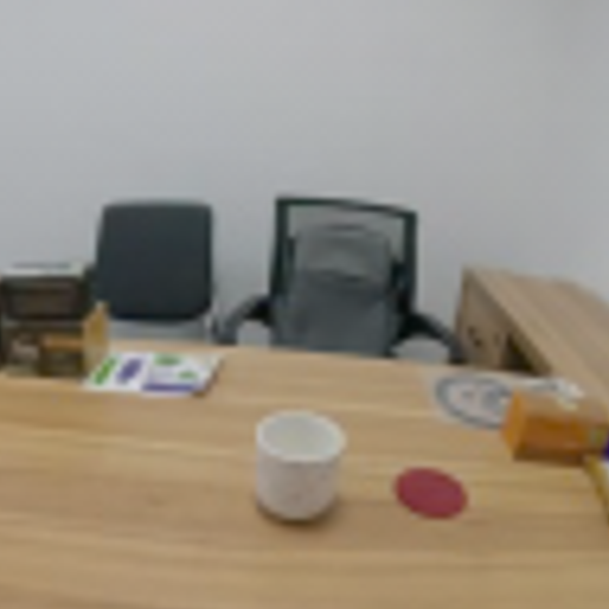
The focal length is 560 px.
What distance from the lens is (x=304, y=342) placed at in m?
1.510

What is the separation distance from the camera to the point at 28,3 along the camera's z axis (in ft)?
5.460

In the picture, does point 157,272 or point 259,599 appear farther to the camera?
point 157,272

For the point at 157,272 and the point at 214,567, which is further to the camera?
the point at 157,272

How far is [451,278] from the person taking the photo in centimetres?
206.7

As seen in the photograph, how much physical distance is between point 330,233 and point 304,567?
3.668 feet

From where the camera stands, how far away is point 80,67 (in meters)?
1.772

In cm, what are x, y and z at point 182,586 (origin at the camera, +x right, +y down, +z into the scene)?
(-11.1, 25.4, 45.8)

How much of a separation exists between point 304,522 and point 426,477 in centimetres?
17.9

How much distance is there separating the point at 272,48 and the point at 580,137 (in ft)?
3.614

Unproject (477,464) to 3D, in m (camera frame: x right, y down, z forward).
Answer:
(0.233, 0.201, 0.698)

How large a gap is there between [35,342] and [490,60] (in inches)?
69.45

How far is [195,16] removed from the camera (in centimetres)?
173.9

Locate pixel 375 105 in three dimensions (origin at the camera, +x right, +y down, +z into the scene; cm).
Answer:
(24.9, -70.7, 186.5)

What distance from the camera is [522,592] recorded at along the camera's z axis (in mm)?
486

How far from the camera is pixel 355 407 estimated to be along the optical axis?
0.806 m

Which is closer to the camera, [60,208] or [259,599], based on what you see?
[259,599]

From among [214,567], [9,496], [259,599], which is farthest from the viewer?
[9,496]

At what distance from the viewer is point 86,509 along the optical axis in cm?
54.2

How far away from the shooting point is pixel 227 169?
192.6 cm

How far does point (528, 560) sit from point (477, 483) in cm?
13.8

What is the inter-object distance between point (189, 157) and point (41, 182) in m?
0.557

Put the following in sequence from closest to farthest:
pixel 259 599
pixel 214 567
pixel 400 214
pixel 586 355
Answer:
pixel 259 599
pixel 214 567
pixel 586 355
pixel 400 214
